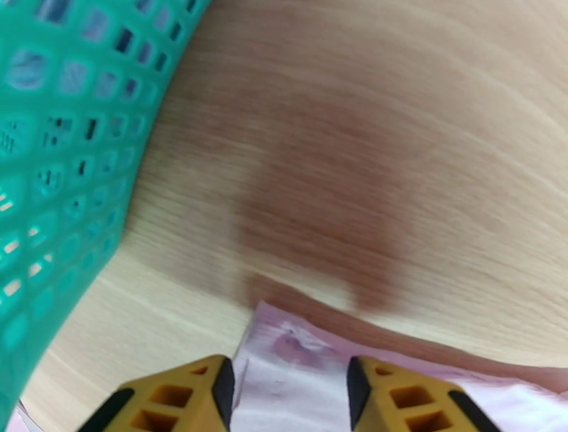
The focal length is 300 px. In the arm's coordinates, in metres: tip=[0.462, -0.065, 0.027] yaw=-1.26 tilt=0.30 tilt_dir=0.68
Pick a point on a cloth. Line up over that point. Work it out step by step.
Cloth: pixel (288, 363)
Going straight down, the gripper lands at: (298, 339)
Error right in the picture ≈ -0.003 m
Error up in the picture ≈ -0.014 m
Picture right, in the arm's axes = (cos(yaw), sin(yaw)) = (cos(-1.26), sin(-1.26)) = (0.306, -0.952)
Picture up, in the arm's axes = (-sin(yaw), cos(yaw)) = (0.952, 0.306)
Move = error right * picture right + error up * picture up = -0.003 * (0.306, -0.952) + (-0.014) * (0.952, 0.306) = (-0.014, -0.001) m
New position = tip + move = (0.462, -0.065) + (-0.014, -0.001) = (0.448, -0.066) m
Distance to move = sqrt((-0.014)^2 + (-0.001)^2) = 0.014 m
Lined up to begin with (within 0.02 m)? 0.014 < 0.02, so yes
